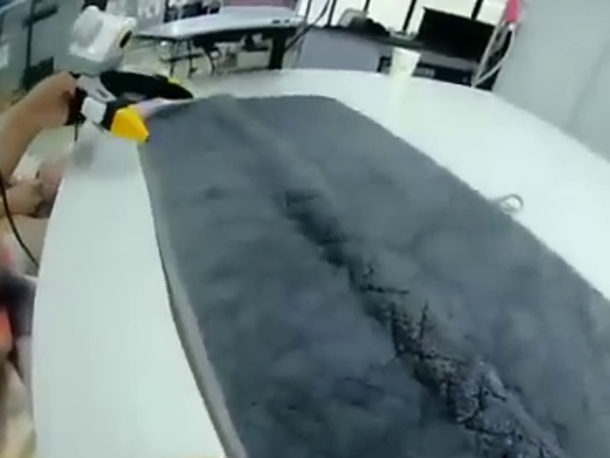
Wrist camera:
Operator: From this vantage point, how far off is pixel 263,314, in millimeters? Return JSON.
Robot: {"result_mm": 191}
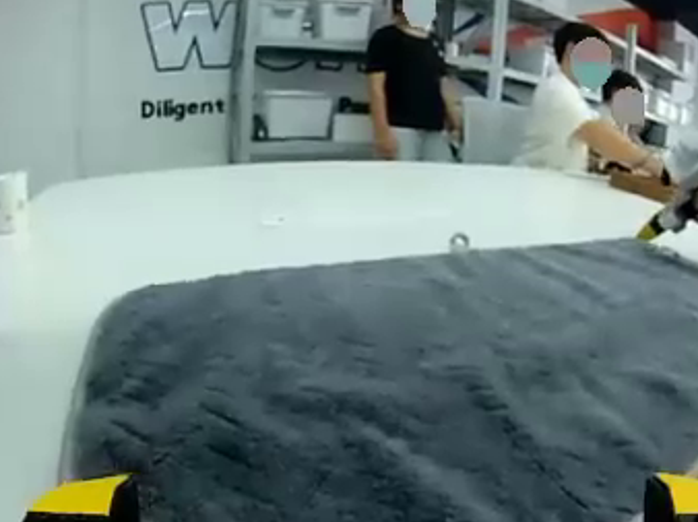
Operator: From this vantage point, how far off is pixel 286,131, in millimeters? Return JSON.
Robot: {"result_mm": 2416}
